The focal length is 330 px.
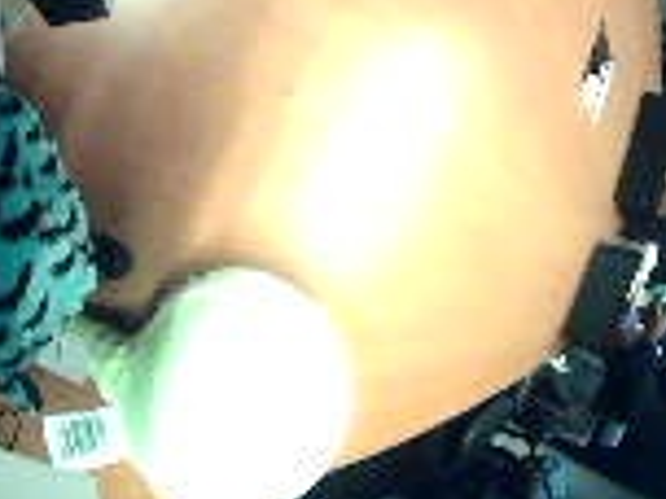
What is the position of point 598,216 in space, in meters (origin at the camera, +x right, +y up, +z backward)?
(0.738, 0.087, -0.717)

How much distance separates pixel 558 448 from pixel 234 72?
4.51m

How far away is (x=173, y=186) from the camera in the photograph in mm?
176

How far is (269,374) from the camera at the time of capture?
13.8 cm

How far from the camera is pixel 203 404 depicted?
125 millimetres

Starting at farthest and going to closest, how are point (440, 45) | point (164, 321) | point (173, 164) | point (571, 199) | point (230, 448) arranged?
point (571, 199) > point (440, 45) > point (173, 164) > point (164, 321) > point (230, 448)

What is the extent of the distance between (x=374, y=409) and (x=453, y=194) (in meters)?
0.27

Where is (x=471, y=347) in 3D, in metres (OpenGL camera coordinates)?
(0.207, -0.159, -0.470)

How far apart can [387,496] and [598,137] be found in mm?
1446

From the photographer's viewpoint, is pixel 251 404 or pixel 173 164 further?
pixel 173 164

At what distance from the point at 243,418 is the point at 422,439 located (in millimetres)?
2364

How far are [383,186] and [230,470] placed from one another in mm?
211

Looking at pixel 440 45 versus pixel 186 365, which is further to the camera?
pixel 440 45

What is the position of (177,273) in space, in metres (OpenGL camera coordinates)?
(-0.094, -0.015, -0.196)

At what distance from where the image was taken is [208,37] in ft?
0.50

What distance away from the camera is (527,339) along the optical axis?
0.66 meters

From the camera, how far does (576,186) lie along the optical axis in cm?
52.0

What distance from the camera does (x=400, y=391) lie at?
1.286ft

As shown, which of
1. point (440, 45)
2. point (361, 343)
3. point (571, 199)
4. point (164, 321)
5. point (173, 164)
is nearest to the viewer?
point (164, 321)

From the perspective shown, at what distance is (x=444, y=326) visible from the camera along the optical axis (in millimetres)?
399

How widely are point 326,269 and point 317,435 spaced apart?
0.425ft

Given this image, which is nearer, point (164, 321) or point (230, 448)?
point (230, 448)

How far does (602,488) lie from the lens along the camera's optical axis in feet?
7.03
